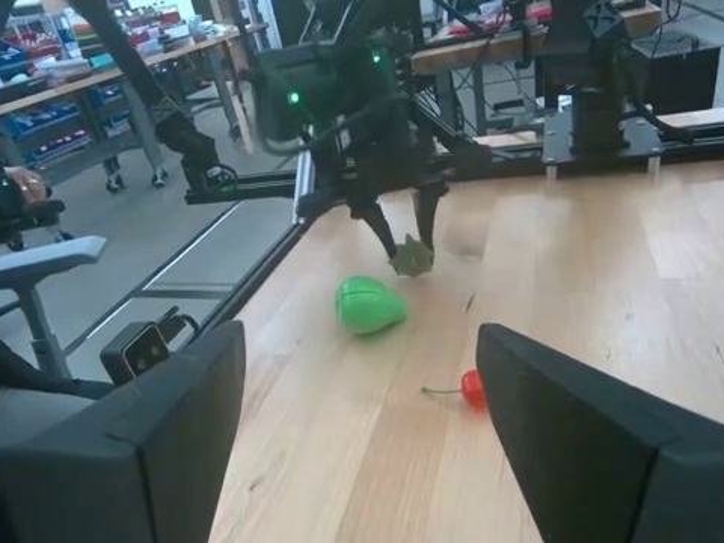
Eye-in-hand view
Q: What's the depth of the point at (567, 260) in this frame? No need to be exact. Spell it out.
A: Forty-seven centimetres.
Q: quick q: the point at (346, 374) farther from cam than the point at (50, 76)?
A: No.
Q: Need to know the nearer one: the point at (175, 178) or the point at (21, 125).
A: The point at (21, 125).
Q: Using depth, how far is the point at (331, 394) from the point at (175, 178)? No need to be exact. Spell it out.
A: Four hundred forty-three centimetres.
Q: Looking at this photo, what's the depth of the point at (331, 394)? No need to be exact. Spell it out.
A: Thirty-seven centimetres.
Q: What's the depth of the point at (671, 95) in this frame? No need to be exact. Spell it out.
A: Two hundred twenty-one centimetres.
